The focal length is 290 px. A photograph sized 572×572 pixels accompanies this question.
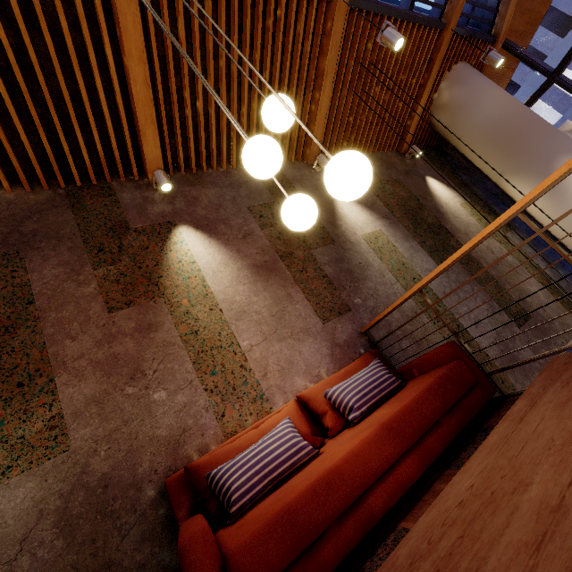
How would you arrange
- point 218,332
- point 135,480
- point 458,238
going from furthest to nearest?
point 458,238
point 218,332
point 135,480

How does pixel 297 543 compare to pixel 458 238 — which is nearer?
pixel 297 543

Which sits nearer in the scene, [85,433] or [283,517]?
[283,517]

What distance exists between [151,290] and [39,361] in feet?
3.48

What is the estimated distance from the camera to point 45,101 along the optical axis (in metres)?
2.97

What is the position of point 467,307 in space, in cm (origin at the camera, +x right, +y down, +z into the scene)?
(274, 32, 431)

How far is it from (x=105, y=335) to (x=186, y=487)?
4.85 feet

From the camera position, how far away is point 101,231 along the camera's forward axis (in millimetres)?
3184

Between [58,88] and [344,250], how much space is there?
3760 millimetres

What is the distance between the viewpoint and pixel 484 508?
819 millimetres

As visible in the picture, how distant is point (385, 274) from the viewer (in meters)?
4.16

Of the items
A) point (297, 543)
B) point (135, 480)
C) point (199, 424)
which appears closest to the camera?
point (297, 543)

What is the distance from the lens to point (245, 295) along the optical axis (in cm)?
328

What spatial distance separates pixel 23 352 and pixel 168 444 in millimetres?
1426

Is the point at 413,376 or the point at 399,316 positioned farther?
the point at 399,316

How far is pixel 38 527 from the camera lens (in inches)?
74.2

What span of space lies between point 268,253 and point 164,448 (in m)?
2.36

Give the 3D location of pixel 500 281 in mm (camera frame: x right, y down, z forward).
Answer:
(3675, -84, 4910)

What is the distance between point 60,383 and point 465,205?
716 cm

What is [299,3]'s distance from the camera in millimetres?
3652

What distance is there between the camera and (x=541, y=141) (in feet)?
16.6

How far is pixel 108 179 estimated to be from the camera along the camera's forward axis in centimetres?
355

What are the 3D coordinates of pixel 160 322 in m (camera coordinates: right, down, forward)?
(-1.25, 0.36, 2.84)
